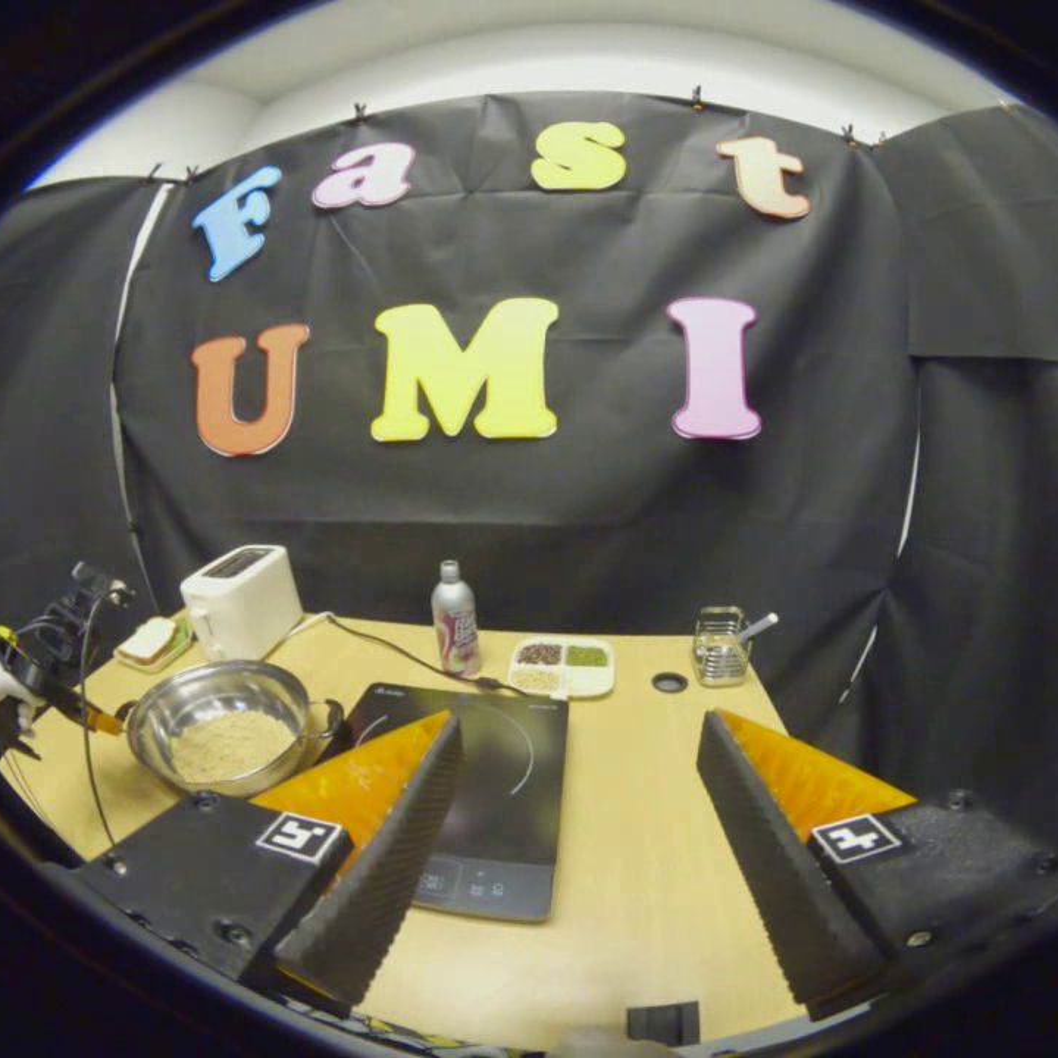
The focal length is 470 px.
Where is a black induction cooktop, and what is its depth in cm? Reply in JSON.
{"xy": [497, 842], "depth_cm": 32.7}
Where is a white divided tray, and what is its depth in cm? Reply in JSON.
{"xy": [544, 673], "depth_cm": 66.8}
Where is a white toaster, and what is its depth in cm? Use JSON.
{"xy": [237, 592], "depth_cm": 59.8}
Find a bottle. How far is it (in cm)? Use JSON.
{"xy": [451, 600], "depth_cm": 64.3}
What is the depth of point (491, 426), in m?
0.822
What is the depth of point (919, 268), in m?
0.615
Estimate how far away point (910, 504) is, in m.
0.769
